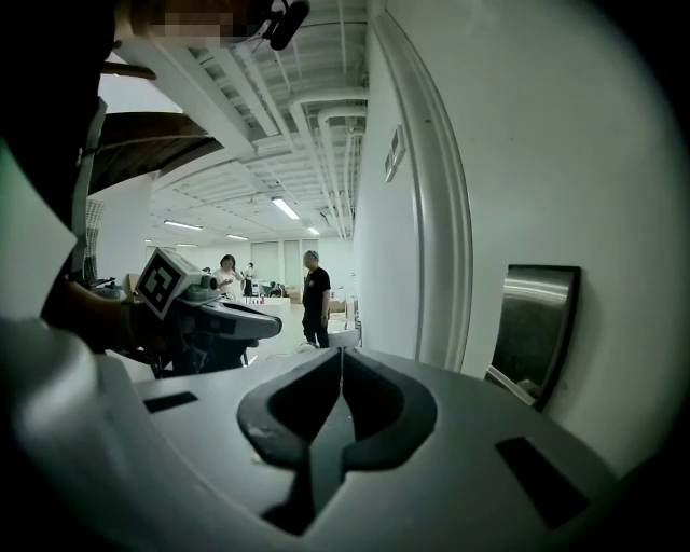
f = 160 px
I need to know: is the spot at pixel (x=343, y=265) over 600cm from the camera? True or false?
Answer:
False.
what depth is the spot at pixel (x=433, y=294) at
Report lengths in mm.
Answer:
Roughly 242mm.
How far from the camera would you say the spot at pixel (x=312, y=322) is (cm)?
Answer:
Roughly 219.3cm.
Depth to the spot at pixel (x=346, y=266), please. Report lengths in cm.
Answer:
Roughly 435.9cm.
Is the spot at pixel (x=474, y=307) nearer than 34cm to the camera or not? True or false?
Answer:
True.
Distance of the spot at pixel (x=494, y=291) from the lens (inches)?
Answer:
Roughly 5.5in.
